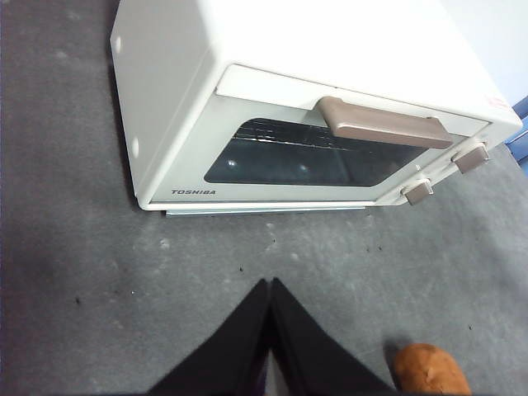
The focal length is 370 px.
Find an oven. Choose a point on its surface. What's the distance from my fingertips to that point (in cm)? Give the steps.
Where the fingertips would meet: at (273, 288), depth ≈ 12.3 cm
Oven: at (313, 108), depth ≈ 26.0 cm
Ahead = object depth - fingertip depth = 26.0 - 12.3 = 13.7 cm
Right of the fingertips ≈ 2.9 cm
Down from the fingertips ≈ -9.2 cm
Straight-line distance = √(ahead² + right² + down²) = √(13.7² + 2.9² + (-9.2)²) = 16.8 cm
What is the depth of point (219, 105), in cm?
23.1
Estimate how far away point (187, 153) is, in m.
0.27
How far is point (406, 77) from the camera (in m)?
0.29
